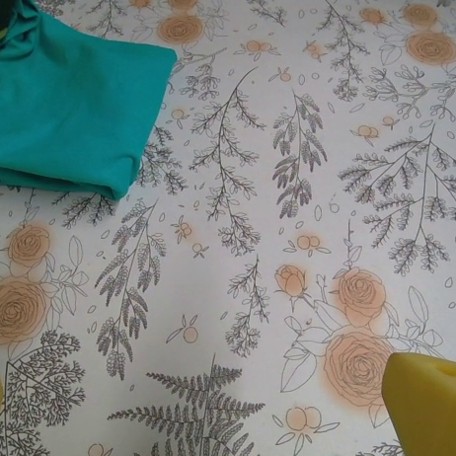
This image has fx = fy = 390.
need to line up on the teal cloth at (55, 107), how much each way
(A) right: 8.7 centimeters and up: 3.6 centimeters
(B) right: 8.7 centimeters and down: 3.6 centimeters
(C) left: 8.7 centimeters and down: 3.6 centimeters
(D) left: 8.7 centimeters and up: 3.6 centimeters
(D) left: 8.7 centimeters and up: 3.6 centimeters

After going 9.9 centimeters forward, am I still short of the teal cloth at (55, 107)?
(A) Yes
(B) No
(A) Yes

